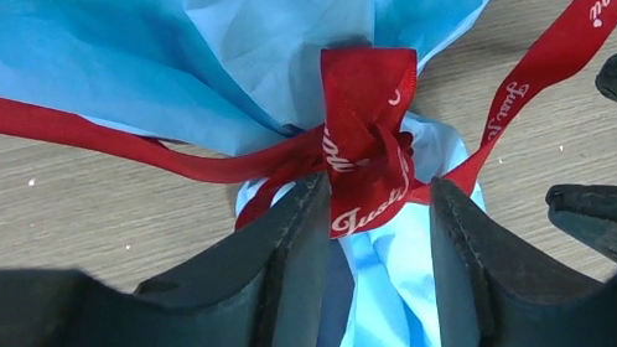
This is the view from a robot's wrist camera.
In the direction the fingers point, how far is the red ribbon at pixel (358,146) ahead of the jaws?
Around 7 millimeters forward.

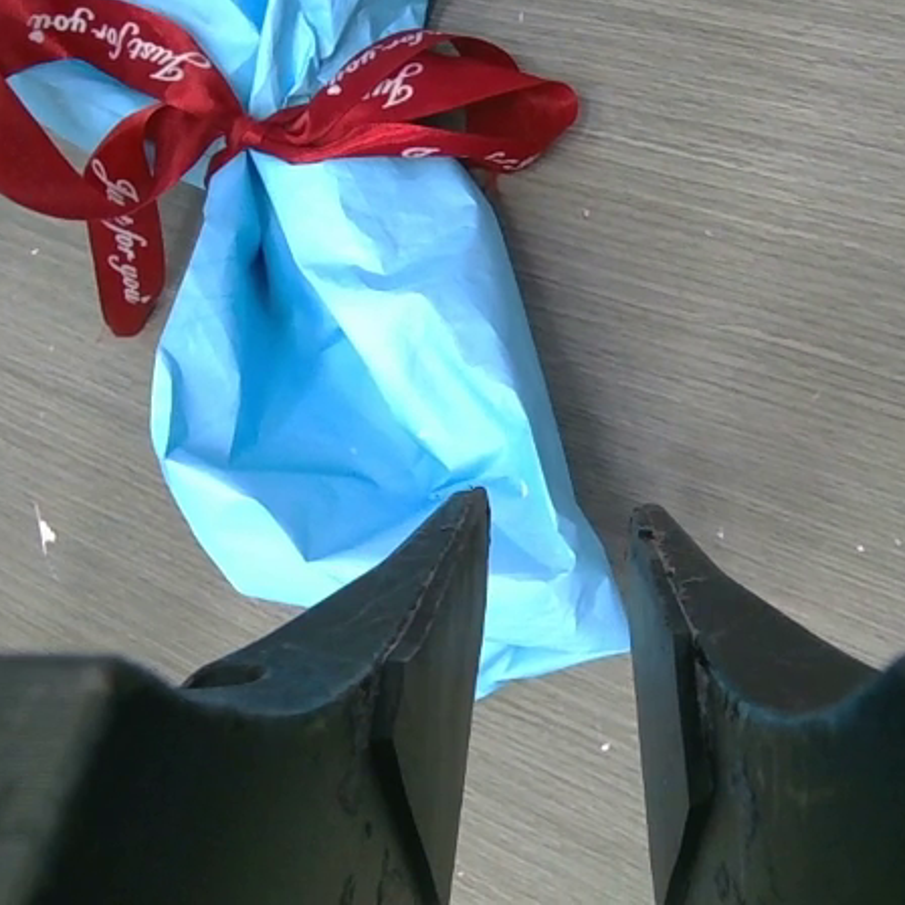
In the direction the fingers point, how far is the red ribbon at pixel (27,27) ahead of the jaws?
Around 199 millimeters forward.

